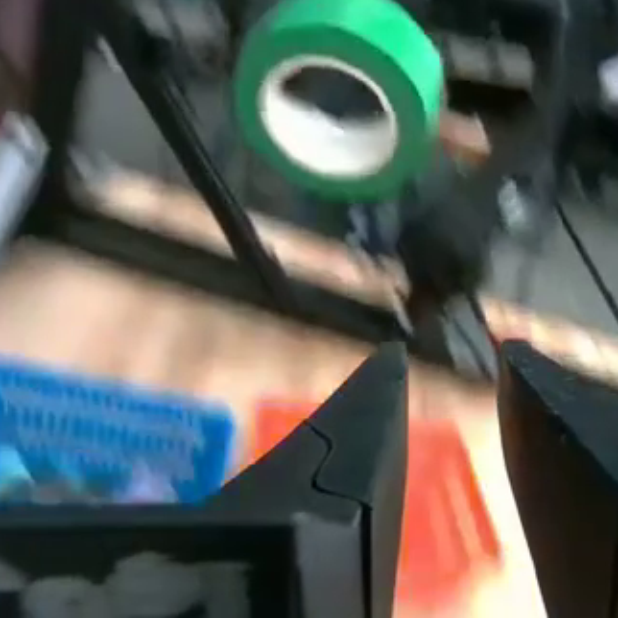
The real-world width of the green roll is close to 65 millimetres.
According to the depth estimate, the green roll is 175 millimetres from the camera.
